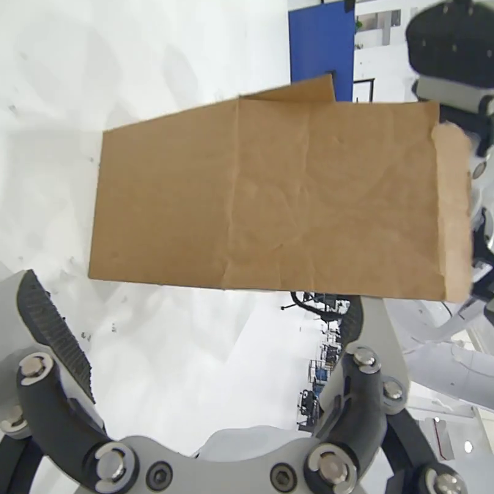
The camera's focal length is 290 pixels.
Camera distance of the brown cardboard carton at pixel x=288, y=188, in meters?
Maybe 0.122 m.
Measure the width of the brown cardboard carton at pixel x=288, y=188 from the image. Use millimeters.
85 mm wide.
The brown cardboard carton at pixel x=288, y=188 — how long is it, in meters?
It's 0.172 m long.
